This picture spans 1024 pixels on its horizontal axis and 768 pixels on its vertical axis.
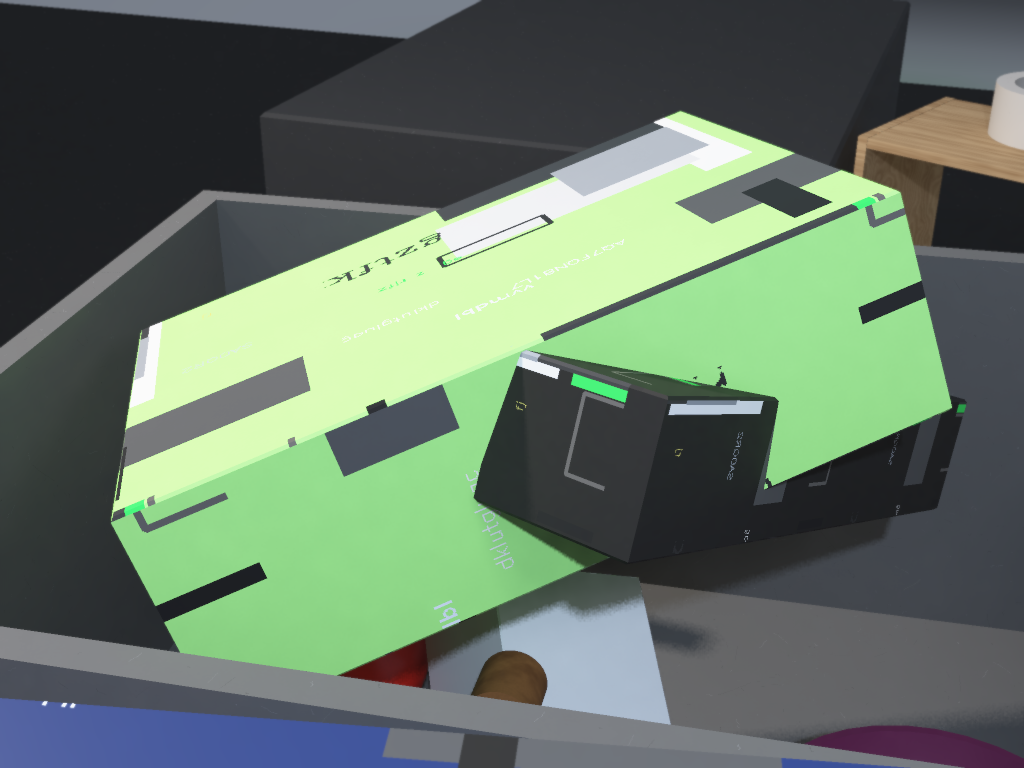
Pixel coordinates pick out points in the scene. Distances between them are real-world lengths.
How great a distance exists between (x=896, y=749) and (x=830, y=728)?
0.188 feet

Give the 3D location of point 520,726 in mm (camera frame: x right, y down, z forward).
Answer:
(2, 70, 269)

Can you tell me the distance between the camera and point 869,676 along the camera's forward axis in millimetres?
539

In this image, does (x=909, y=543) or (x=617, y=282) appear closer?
(x=617, y=282)

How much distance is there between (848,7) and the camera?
1.81 m

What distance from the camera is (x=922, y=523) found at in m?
0.55

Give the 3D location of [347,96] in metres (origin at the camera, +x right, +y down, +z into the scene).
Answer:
(-0.173, -0.302, 1.388)

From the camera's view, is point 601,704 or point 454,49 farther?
point 454,49

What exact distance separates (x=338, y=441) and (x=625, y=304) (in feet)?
0.24

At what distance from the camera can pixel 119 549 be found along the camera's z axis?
1.637 feet

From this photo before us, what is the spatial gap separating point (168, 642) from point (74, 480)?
0.384ft

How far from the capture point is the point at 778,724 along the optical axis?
1.684 ft

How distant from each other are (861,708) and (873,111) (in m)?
1.13

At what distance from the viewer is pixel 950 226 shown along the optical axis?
3256mm

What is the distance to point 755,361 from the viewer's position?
324 mm

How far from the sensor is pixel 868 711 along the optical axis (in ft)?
1.71

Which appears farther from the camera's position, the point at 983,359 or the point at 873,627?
the point at 873,627
